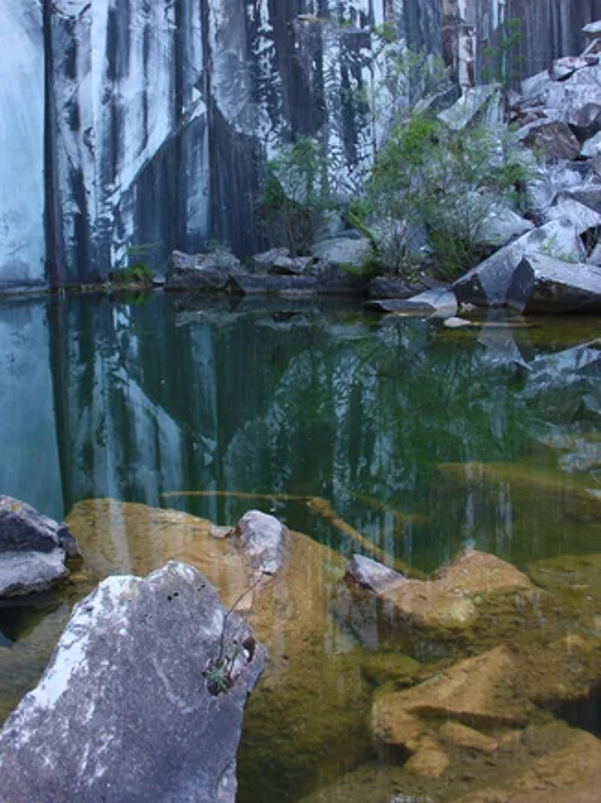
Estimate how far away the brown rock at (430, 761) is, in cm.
187.9
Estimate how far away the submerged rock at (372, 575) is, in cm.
284.4
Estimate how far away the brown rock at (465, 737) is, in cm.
196.5
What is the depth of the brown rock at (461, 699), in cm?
210.5
